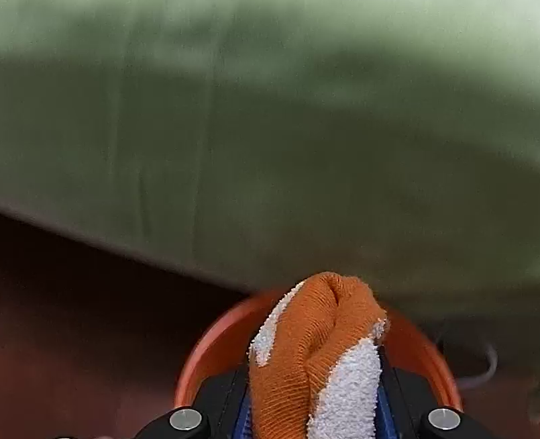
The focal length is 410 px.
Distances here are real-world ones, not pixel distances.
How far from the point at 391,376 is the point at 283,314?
3.0 centimetres

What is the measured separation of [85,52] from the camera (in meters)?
0.215

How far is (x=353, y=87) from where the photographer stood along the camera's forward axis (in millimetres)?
200

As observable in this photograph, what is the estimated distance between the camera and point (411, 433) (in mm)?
70

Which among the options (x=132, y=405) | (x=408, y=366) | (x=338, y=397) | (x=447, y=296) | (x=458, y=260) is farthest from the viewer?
(x=132, y=405)

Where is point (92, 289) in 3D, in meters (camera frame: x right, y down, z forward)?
(-0.282, 0.106, 0.604)

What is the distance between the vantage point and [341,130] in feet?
0.725

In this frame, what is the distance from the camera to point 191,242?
13.56 inches

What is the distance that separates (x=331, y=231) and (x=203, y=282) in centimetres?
38.1

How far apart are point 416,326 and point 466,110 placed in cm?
22.9

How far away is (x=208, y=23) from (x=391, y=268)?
21.4 cm

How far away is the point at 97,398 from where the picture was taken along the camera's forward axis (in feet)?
1.688

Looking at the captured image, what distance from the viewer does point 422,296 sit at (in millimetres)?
315

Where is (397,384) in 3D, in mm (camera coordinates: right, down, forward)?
(28, 37, 84)

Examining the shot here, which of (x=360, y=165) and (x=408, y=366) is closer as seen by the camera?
(x=360, y=165)

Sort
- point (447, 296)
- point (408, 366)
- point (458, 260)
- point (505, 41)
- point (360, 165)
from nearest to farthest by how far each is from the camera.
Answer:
point (505, 41), point (360, 165), point (458, 260), point (447, 296), point (408, 366)

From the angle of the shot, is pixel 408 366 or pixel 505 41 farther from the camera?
pixel 408 366

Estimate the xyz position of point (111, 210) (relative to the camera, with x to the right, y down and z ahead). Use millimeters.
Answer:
(-139, -9, 341)

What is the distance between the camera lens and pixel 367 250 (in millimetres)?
293

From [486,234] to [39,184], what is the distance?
372mm

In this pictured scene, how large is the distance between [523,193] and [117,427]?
1.818 ft

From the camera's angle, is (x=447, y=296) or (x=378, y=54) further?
(x=447, y=296)

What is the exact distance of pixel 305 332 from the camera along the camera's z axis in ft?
0.298
